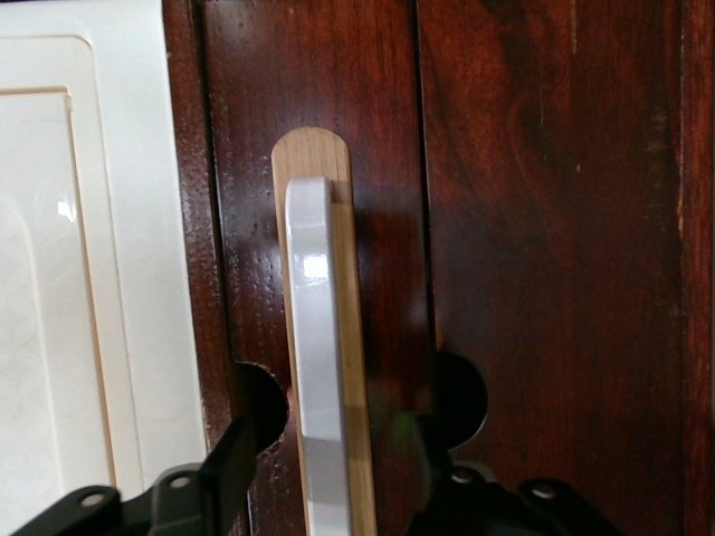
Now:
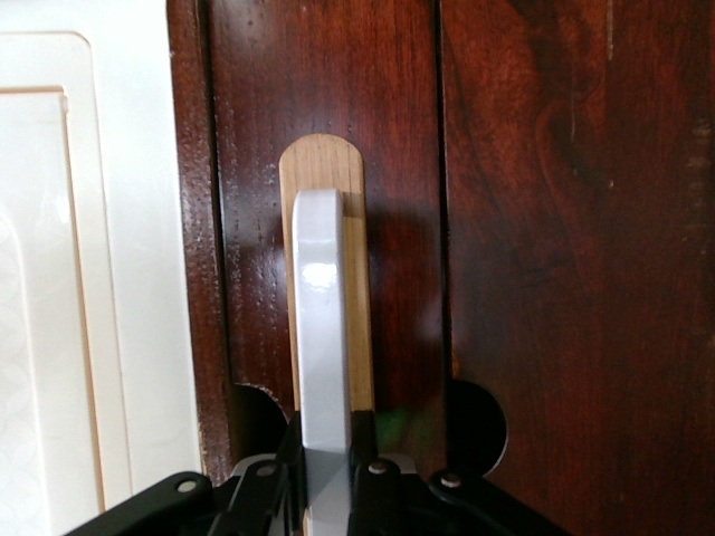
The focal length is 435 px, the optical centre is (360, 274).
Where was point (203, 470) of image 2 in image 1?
[206, 444]
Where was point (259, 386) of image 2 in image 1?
[258, 364]
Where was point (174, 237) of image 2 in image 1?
[175, 226]
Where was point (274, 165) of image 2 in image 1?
[266, 157]
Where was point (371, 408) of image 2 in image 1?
[362, 381]
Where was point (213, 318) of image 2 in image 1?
[213, 301]
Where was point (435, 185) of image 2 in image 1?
[416, 172]
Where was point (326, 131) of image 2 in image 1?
[314, 124]
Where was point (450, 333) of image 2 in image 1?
[434, 309]
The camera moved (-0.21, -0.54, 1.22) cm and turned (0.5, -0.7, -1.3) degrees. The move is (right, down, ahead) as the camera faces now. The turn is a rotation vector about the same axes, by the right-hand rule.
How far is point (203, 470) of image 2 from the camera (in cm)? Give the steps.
Match in image 1: (206, 444)
Lens distortion: small
Without the rotation = (206, 444) rotated by (-0.5, 0.7, 1.3) degrees = (208, 444)
Parallax in y = 444 − 470 = -26 px
Pixels from centre = 444 − 274 = 170 px
Depth = (focal length × move down − pixels from centre × move ahead) ÷ parallax = (435 × (-0.54) − 170 × 1.22) ÷ (-26) = (-234.9 − 207.4) ÷ (-26) = -442.3 ÷ (-26) = 17.0 cm
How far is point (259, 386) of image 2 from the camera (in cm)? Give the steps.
Match in image 1: (258, 364)
Lens distortion: small
Without the rotation = (258, 364) rotated by (-0.5, 0.7, 1.3) degrees = (261, 365)
Parallax in y = 365 − 386 = -21 px
Pixels from centre = 365 − 274 = 91 px
Depth = (focal length × move down − pixels from centre × move ahead) ÷ parallax = (435 × (-0.54) − 91 × 1.22) ÷ (-21) = (-234.9 − 111.02) ÷ (-21) = -345.92 ÷ (-21) = 16.5 cm
